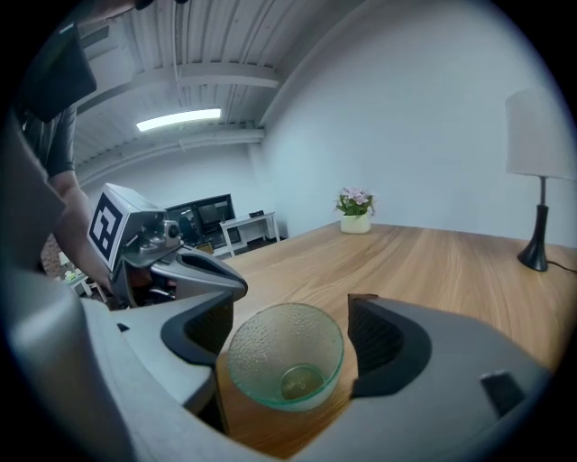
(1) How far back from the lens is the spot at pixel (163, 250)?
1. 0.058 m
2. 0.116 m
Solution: 2.
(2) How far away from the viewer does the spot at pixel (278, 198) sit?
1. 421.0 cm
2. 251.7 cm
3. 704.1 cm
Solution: 2.
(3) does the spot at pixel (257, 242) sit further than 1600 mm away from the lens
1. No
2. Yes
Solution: 2.
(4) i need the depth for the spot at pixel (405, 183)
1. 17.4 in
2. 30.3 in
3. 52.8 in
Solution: 2.
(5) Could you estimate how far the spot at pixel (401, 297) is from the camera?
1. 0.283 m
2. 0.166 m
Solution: 2.
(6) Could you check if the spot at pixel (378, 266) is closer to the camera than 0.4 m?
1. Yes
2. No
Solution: 1.
